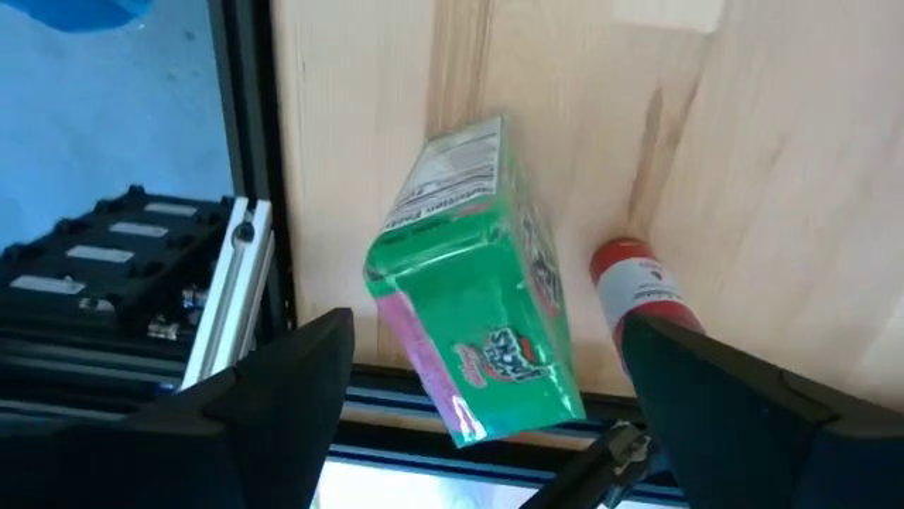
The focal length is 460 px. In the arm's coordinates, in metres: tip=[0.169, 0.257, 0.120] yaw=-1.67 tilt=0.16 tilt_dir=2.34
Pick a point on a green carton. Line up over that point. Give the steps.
Green carton: at (459, 267)
Where the gripper would land: (494, 306)
Error right in the image ≈ -0.009 m
Error up in the image ≈ 0.010 m
Image right, in the arm's axes = (cos(yaw), sin(yaw)) = (cos(-1.67), sin(-1.67)) = (-0.099, -0.995)
Image up, in the arm's axes = (-sin(yaw), cos(yaw)) = (0.995, -0.099)
Move = error right × image right + error up × image up = -0.009 × (-0.099, -0.995) + 0.010 × (0.995, -0.099) = (0.011, 0.008) m
Goal = tip + move = (0.169, 0.257) + (0.011, 0.008) = (0.180, 0.265) m
Distance to move = √(0.011² + 0.008²) = 0.014 m
Already lined up (within 0.02 m)? 0.014 < 0.02, so yes
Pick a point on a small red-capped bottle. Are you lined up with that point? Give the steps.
Small red-capped bottle: at (632, 280)
Where the gripper would land: (494, 306)
Error right in the image ≈ 0.062 m
Error up in the image ≈ -0.041 m, ignoring height (the point only appears above the landing spot because of the viewpoint)
Image right, in the arm's axes = (cos(yaw), sin(yaw)) = (cos(-1.67), sin(-1.67)) = (-0.099, -0.995)
Image up, in the arm's axes = (-sin(yaw), cos(yaw)) = (0.995, -0.099)
Move = error right × image right + error up × image up = 0.062 × (-0.099, -0.995) + (-0.041) × (0.995, -0.099) = (-0.047, -0.058) m
Goal = tip + move = (0.169, 0.257) + (-0.047, -0.058) = (0.122, 0.199) m
Distance to move = √((-0.047)² + (-0.058)²) = 0.075 m
Lined up (within 0.02 m)? 0.075 ≥ 0.02, so no
